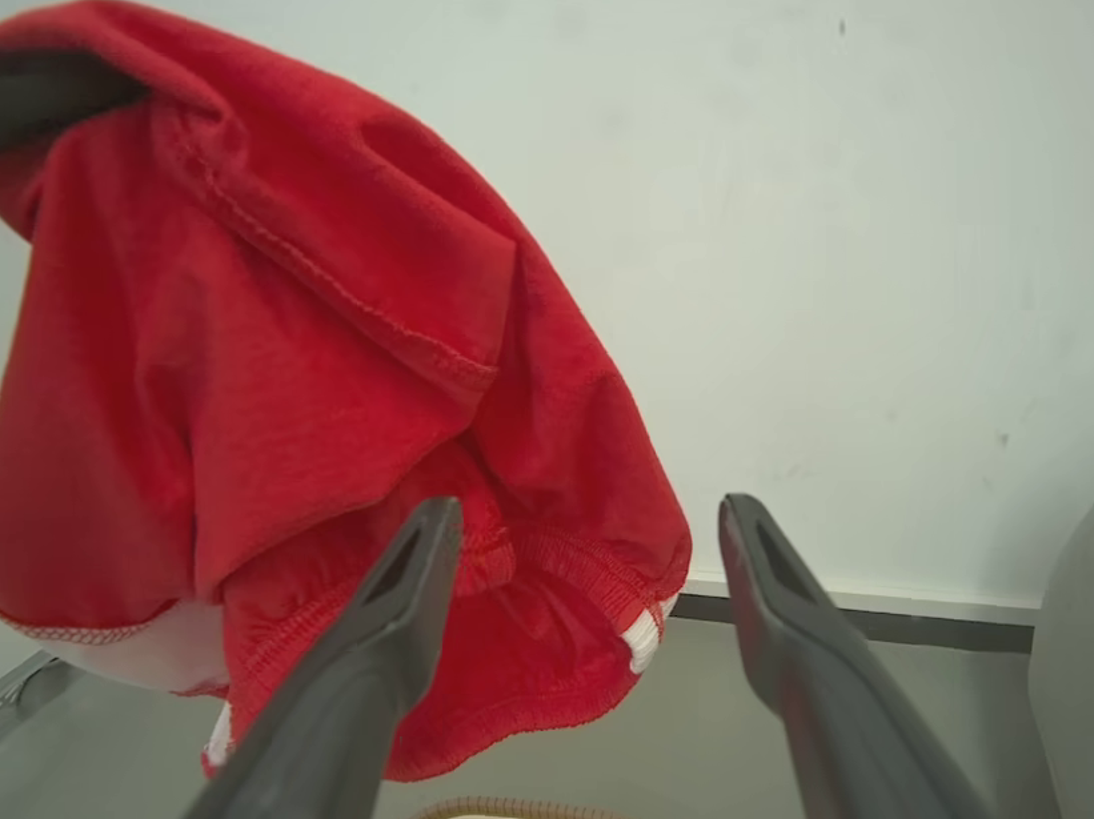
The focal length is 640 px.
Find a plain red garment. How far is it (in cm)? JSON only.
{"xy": [308, 357], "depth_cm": 15.7}
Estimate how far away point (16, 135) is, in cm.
12.2
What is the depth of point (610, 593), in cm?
22.6
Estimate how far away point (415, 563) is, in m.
0.099
